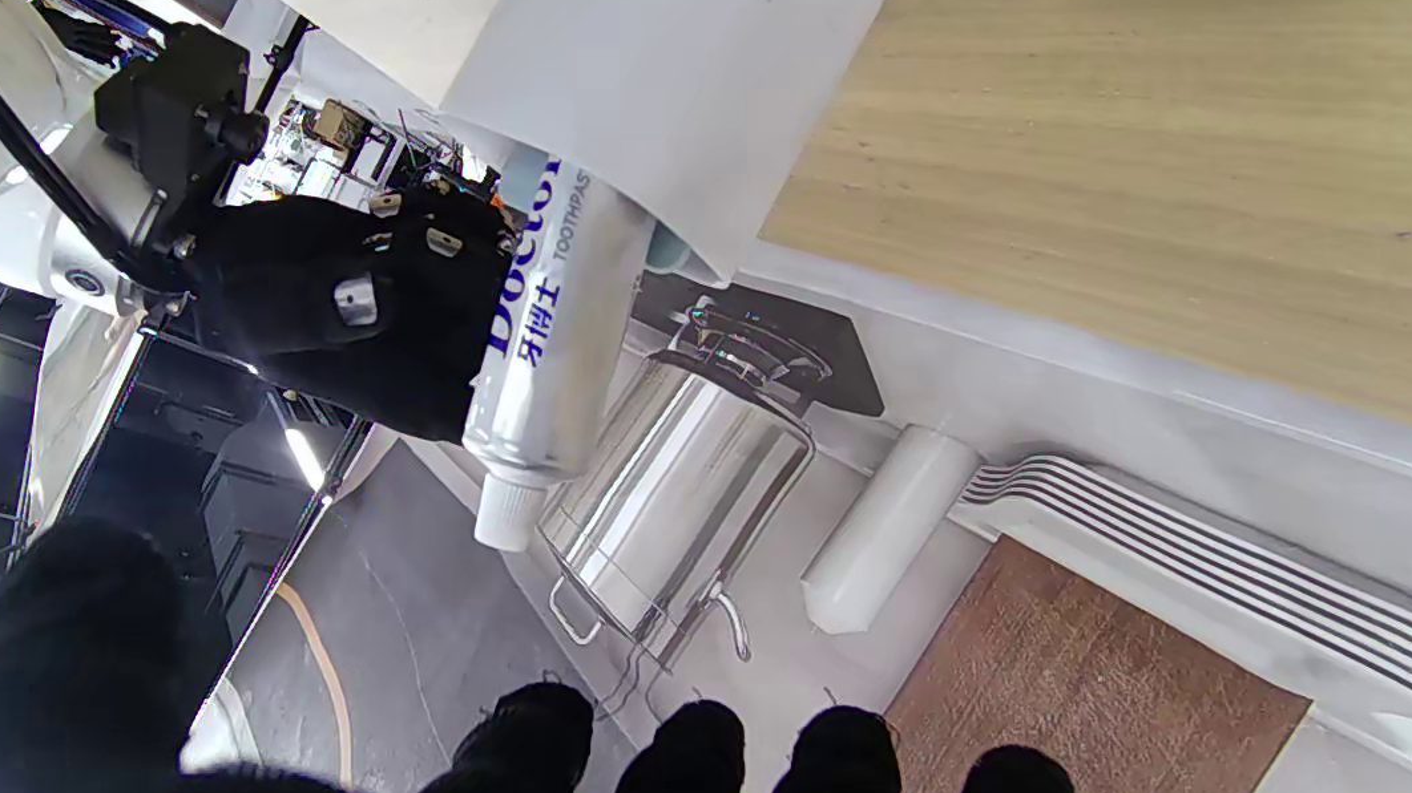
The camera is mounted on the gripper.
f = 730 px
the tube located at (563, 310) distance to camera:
18.1cm
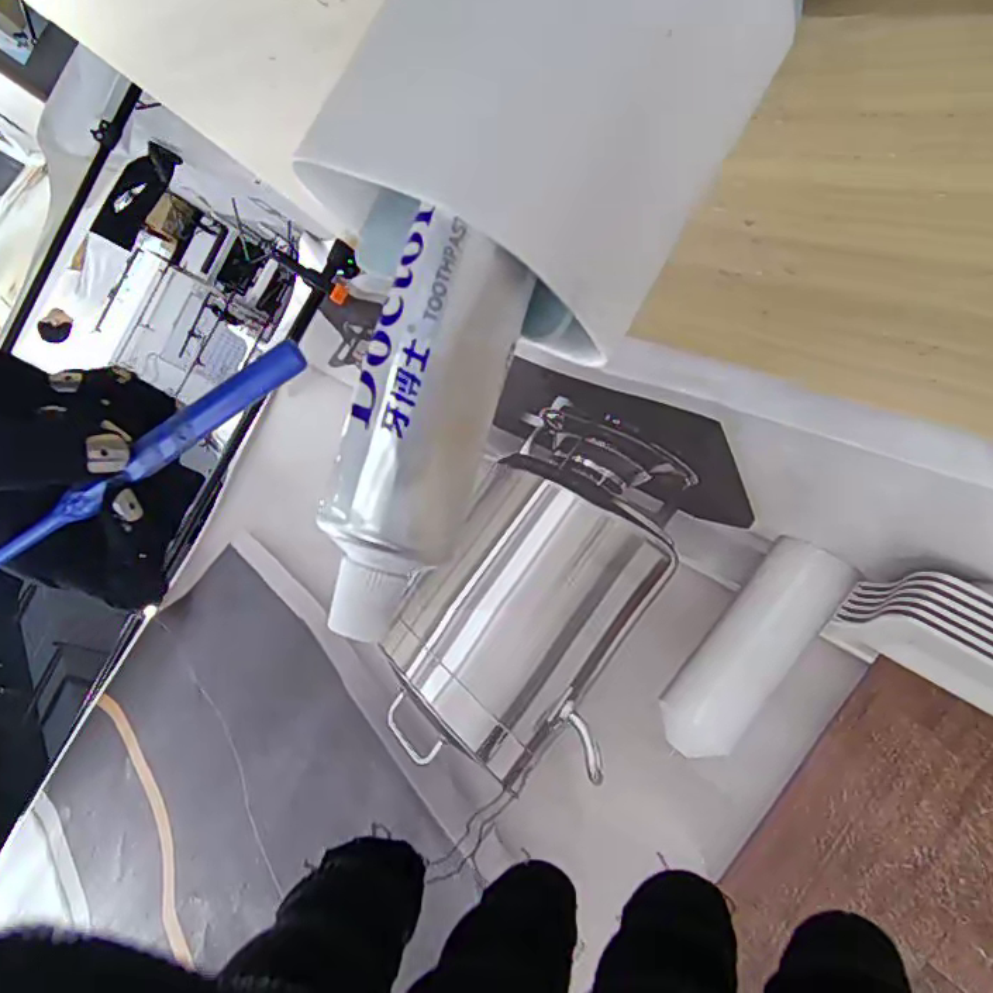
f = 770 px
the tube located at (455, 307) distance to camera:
17.3cm
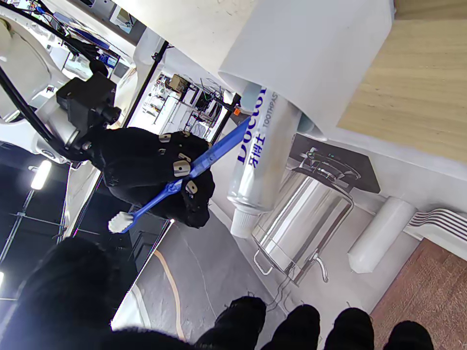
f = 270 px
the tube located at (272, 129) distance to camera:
17.3cm
